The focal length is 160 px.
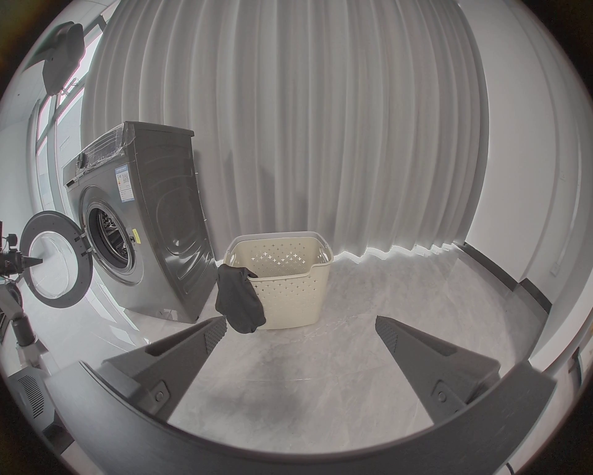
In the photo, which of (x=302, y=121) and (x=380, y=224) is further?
(x=380, y=224)

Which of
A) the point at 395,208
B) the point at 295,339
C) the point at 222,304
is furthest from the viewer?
the point at 395,208

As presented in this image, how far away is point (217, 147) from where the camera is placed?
0.807m

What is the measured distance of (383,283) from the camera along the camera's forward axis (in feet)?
2.926

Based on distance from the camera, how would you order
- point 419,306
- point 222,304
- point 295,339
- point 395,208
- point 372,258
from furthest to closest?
point 372,258
point 395,208
point 419,306
point 295,339
point 222,304

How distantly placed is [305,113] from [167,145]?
2.183 feet

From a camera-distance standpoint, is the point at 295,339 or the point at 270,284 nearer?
the point at 270,284

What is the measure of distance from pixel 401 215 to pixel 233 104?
1.274 metres

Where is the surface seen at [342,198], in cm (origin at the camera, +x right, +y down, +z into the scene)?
(27.3, -23.2, 94.1)

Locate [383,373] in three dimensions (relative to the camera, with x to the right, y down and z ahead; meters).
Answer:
(0.325, 0.516, 0.443)

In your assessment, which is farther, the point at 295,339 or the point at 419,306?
the point at 419,306

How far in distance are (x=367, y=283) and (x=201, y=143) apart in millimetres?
1263

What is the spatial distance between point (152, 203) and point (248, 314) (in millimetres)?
496

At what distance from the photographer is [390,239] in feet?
3.642

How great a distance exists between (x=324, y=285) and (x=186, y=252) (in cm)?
59.5

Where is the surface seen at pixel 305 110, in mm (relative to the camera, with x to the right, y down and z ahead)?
(46, -660, 705)

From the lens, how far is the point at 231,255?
0.603 meters

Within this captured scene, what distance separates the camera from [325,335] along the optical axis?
61.7 centimetres

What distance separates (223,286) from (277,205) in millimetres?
574

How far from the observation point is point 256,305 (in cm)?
49.9

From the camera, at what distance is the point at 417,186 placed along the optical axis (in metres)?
0.955

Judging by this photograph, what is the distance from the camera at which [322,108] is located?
0.697m

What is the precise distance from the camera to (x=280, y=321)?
2.009ft
